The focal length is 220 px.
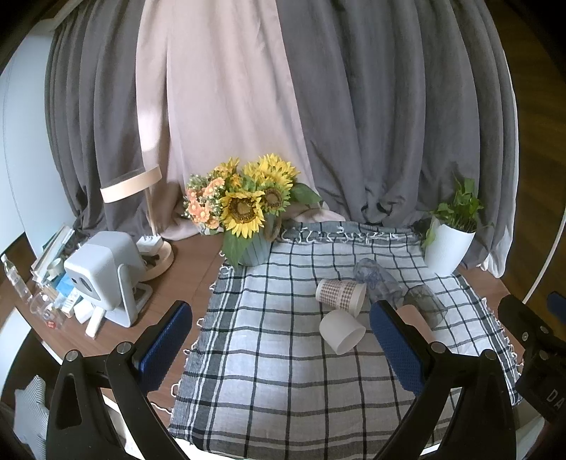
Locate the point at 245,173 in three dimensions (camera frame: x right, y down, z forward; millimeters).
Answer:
(-75, -142, 447)

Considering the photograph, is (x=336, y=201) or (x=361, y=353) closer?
(x=361, y=353)

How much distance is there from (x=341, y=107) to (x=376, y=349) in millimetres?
545

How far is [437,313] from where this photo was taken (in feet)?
1.276

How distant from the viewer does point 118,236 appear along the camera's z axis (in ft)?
1.292

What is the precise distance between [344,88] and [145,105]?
0.566 meters

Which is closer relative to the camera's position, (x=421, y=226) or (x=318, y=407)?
(x=318, y=407)

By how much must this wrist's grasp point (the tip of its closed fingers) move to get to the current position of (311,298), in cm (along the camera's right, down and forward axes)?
(7.1, 9.6, 34.6)

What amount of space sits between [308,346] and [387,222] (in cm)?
47.6

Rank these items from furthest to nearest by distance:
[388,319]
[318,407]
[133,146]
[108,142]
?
[133,146], [108,142], [318,407], [388,319]

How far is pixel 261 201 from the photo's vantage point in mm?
416

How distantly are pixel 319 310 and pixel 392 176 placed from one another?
419 mm

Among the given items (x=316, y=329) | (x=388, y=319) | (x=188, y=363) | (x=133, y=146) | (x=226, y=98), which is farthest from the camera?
(x=133, y=146)

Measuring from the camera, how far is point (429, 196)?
583 mm

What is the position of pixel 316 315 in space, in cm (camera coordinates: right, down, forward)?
(7.4, 15.8, 43.2)

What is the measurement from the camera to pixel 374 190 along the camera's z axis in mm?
593

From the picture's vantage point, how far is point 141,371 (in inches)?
2.18

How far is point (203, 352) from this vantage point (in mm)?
361

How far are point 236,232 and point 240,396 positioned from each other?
314 millimetres

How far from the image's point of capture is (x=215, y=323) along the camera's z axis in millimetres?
418

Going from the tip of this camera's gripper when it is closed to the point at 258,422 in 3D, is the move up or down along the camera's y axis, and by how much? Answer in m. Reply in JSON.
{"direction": "down", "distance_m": 0.248}

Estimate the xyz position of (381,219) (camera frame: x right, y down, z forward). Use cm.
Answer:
(32.9, -6.8, 65.3)

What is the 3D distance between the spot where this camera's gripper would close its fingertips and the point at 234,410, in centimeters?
28.3

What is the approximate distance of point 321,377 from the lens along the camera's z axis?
314mm

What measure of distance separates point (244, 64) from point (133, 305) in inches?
25.51

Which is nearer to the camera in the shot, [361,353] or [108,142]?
[361,353]

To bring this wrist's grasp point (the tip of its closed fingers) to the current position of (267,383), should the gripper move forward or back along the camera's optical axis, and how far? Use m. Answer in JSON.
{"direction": "forward", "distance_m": 0.179}
